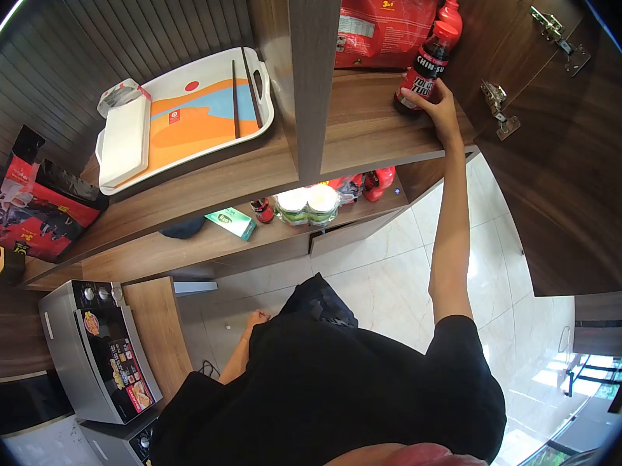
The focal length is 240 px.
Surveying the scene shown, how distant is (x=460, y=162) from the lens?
1.097ft

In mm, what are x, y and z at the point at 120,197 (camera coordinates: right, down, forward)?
(-347, -65, 330)

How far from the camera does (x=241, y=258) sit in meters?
1.306

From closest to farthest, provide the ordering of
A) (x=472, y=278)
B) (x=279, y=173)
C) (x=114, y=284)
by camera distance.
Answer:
(x=279, y=173)
(x=114, y=284)
(x=472, y=278)

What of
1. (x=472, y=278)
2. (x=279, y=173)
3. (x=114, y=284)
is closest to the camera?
(x=279, y=173)

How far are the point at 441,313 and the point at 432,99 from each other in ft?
1.168

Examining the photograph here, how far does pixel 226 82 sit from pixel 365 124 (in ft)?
0.919

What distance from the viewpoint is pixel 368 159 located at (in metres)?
0.361

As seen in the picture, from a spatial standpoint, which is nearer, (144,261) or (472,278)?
(144,261)

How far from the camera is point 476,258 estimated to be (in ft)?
5.017

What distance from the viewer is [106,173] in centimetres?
30.9

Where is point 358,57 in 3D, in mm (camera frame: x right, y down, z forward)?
(94, -335, 357)

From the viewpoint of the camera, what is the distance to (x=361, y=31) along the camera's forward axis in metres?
0.300

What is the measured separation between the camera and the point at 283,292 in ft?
5.179

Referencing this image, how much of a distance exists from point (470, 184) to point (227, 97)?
2025 mm

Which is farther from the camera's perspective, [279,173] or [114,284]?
[114,284]

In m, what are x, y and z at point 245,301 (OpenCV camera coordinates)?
(-0.422, 0.448, 1.466)

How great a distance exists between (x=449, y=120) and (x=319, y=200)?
1.175 ft

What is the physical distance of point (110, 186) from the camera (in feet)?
1.033

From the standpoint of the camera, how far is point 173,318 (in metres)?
0.692

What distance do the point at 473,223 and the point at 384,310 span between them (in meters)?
1.004

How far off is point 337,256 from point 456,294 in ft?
4.046
